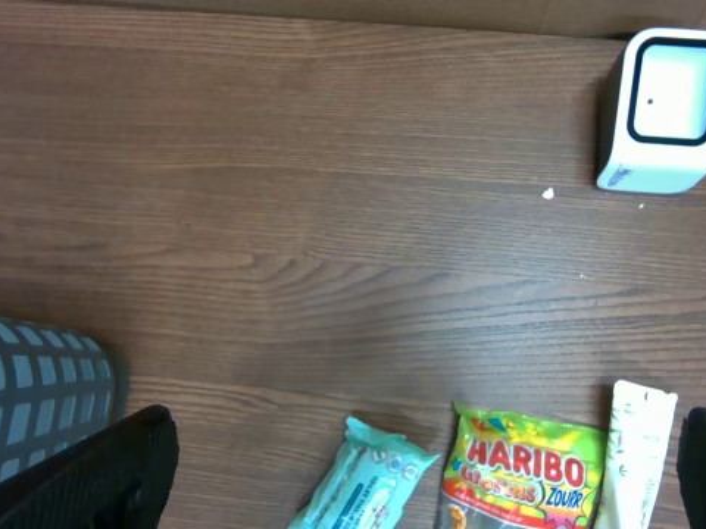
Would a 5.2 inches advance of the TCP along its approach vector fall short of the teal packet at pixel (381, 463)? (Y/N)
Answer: Y
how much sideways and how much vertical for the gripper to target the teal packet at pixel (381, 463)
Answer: Left by 1.3 inches, down by 9.7 inches
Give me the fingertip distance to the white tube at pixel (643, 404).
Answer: About 14.5 inches
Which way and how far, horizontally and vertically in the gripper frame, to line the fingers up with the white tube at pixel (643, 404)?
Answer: Right by 7.4 inches, down by 8.2 inches
